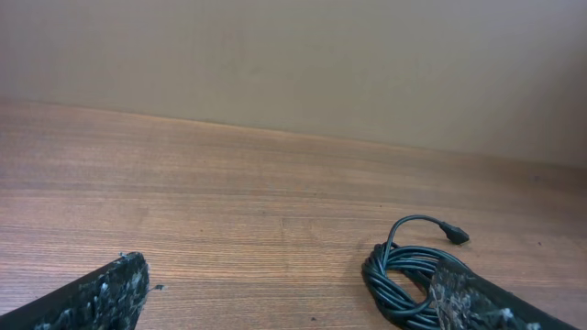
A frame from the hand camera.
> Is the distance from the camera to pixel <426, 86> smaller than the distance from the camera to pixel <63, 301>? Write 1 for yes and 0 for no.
0
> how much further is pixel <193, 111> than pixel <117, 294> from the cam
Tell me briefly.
Around 51.2 cm deeper.
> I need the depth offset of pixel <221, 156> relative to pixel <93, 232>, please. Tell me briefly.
Estimated 18.8 cm.
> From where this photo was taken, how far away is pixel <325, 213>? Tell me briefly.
Close to 41.7 cm.
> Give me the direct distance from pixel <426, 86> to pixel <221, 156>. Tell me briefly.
approx 45.0 cm
